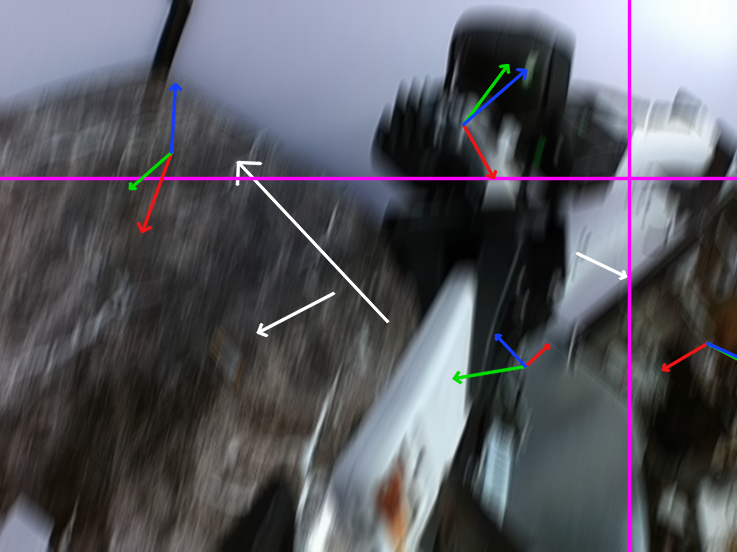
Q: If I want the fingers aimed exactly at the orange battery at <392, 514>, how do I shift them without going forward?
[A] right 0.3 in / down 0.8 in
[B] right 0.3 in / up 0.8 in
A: A
